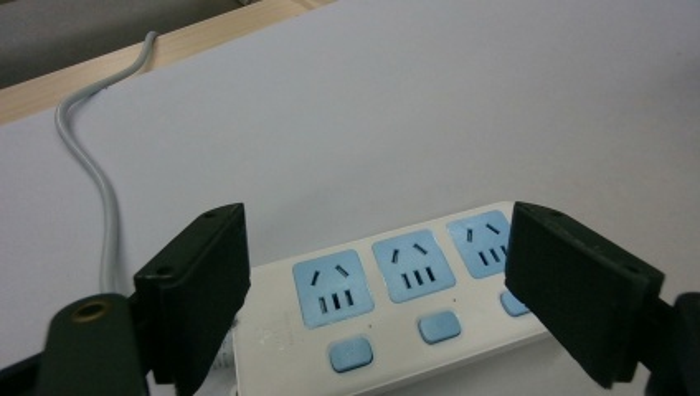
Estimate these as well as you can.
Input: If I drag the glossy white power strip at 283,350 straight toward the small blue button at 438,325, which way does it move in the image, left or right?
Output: right
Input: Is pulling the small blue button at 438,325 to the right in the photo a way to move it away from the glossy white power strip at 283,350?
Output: yes
